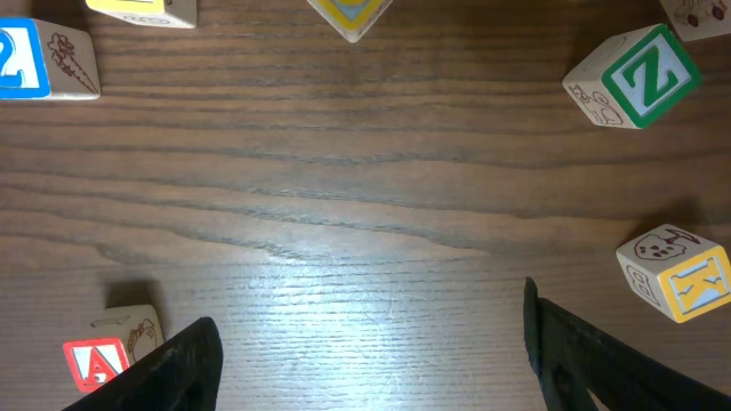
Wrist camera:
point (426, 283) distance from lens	20.3 cm
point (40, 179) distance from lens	18.8 cm
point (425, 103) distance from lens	17.8 cm
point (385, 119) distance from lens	18.0 cm
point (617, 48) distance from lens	15.2 cm
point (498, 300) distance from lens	20.6 cm
